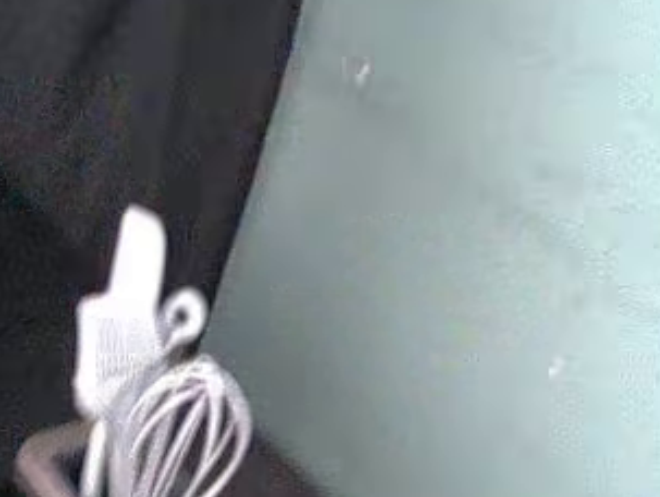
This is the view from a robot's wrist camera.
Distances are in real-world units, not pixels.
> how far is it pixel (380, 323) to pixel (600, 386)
From pixel (380, 323) to pixel (600, 386) it is 25.0 cm.
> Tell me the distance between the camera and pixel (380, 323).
The camera sees pixel (380, 323) at a depth of 95.2 cm.
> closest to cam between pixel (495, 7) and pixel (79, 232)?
Checking pixel (495, 7) against pixel (79, 232), the one with less depth is pixel (495, 7).
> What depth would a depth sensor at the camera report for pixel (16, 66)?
Pixel (16, 66) lies at roughly 84.8 cm from the camera.
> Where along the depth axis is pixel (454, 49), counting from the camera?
Along the camera's viewing axis, pixel (454, 49) is 83.4 cm out.
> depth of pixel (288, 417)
The camera is separated from pixel (288, 417) by 107.2 cm.
